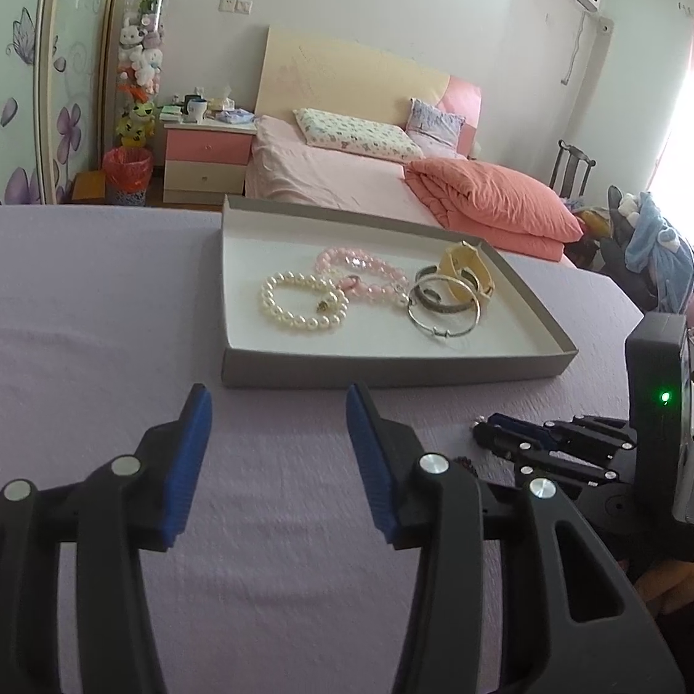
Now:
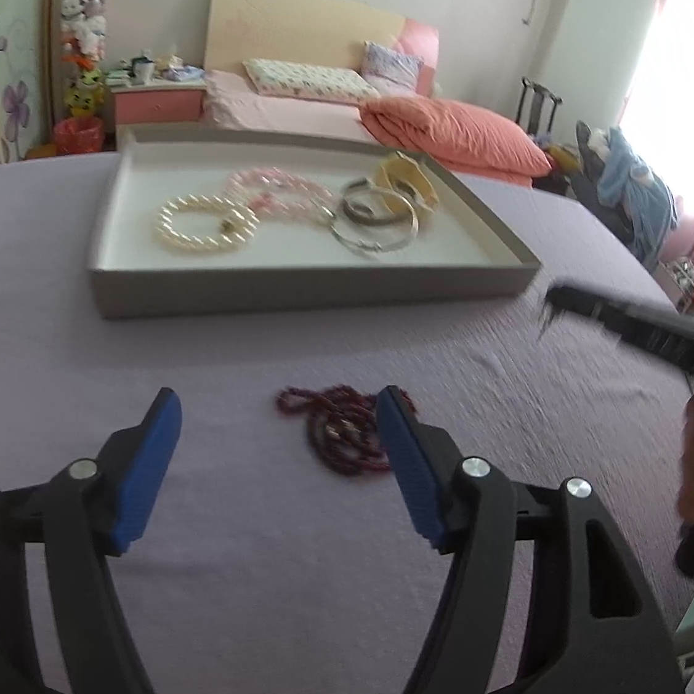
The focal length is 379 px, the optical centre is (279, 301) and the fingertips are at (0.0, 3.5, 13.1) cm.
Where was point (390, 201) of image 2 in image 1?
[455, 288]
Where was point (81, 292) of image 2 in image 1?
[198, 359]
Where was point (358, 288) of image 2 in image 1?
[434, 373]
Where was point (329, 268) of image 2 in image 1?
[415, 358]
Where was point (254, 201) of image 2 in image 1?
[344, 282]
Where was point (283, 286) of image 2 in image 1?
[382, 371]
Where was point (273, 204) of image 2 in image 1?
[359, 286]
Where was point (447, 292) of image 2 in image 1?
[501, 375]
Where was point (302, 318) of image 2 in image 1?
[390, 396]
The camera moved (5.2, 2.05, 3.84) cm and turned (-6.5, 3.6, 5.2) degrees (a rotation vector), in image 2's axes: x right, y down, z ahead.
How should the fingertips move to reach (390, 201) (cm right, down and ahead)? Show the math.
In image 1: (455, 288)
Lens distortion: too large to triangulate
Depth ≈ 33.0 cm
Right of the camera ≈ 10.2 cm
Down from the camera ≈ -9.3 cm
Offset = (right, down, depth) − fingertips = (10.2, -9.3, 33.0) − (0.0, 3.5, 13.1) = (10.2, -12.8, 19.9) cm
Between the fingers? no
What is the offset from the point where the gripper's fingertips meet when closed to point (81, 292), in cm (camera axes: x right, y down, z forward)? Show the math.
In image 1: (198, 359)
Lens distortion: too large to triangulate
Depth ≈ 20.5 cm
Right of the camera ≈ -11.9 cm
Down from the camera ≈ -0.6 cm
Offset = (right, down, depth) − fingertips = (-11.9, -0.6, 20.5) − (0.0, 3.5, 13.1) = (-11.9, -4.1, 7.4) cm
Between the fingers? no
